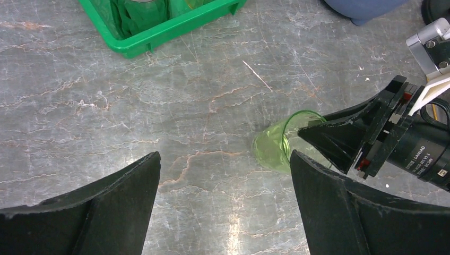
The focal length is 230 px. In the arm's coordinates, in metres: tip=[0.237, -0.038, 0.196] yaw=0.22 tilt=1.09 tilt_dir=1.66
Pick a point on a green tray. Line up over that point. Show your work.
Green tray: at (131, 46)
Where the gripper would land: (193, 166)
Offset right in the picture: about -0.085 m
Offset up in the picture: about 0.137 m
Picture right, in the arm's axes = (cos(yaw), sin(yaw)) = (cos(0.22), sin(0.22)) = (0.976, 0.218)
Picture up, in the arm's axes = (-sin(yaw), cos(yaw)) = (-0.218, 0.976)
Move = offset right * picture right + offset up * picture up = -0.085 * (0.976, 0.218) + 0.137 * (-0.218, 0.976) = (-0.113, 0.115) m
Target = tip + move = (0.237, -0.038) + (-0.113, 0.115) = (0.124, 0.077) m
Distance to move = sqrt((-0.113)^2 + 0.115^2) = 0.161 m
Lined up to begin with (within 0.02 m)? 0.161 >= 0.02, so no
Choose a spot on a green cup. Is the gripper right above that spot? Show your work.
Green cup: at (277, 141)
Where the gripper would land: (193, 166)
Offset right in the picture: about 0.086 m
Offset up in the picture: about 0.027 m
Picture right, in the arm's axes = (cos(yaw), sin(yaw)) = (cos(0.22), sin(0.22)) = (0.976, 0.218)
Picture up, in the arm's axes = (-sin(yaw), cos(yaw)) = (-0.218, 0.976)
Move = offset right * picture right + offset up * picture up = 0.086 * (0.976, 0.218) + 0.027 * (-0.218, 0.976) = (0.078, 0.045) m
Target = tip + move = (0.237, -0.038) + (0.078, 0.045) = (0.315, 0.007) m
Distance to move = sqrt(0.078^2 + 0.045^2) = 0.090 m
Lined up (within 0.02 m)? 0.090 >= 0.02, so no
